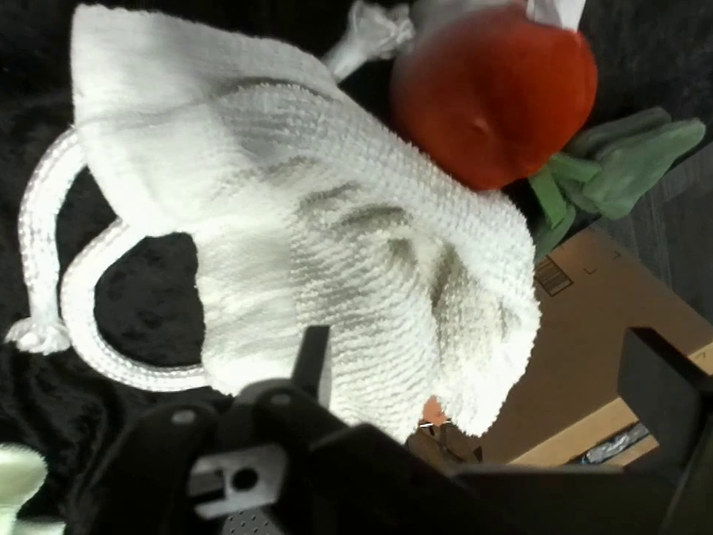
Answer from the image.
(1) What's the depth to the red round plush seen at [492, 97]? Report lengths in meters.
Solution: about 0.184 m
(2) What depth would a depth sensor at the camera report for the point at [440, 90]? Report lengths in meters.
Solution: about 0.190 m
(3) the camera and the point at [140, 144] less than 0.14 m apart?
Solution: no
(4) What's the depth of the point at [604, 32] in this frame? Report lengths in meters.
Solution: about 0.259 m
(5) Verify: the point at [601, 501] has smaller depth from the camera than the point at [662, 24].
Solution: yes
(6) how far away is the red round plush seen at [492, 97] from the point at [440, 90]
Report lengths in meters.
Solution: about 0.018 m
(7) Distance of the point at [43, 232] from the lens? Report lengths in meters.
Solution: about 0.237 m
